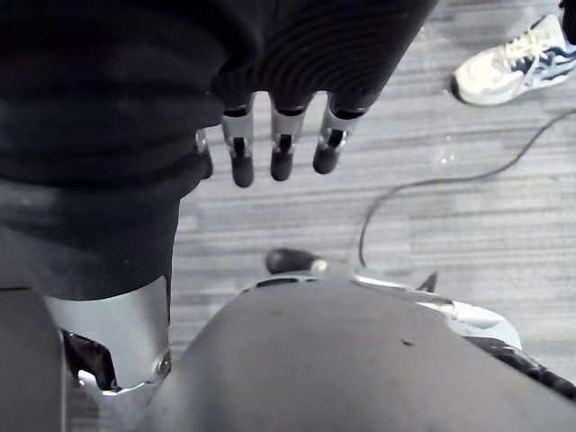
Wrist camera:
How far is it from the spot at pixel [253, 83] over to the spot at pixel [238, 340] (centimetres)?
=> Somewhere around 9.7 cm.
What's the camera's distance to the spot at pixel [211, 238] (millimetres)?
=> Roughly 632 mm from the viewpoint.
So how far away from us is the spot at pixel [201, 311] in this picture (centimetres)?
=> 61.9 cm or so.
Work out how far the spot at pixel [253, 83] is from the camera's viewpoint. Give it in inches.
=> The camera is 3.3 in from the spot at pixel [253, 83].
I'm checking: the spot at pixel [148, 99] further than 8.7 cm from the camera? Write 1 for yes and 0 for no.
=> 0
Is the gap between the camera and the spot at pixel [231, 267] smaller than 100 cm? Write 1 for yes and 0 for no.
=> 1
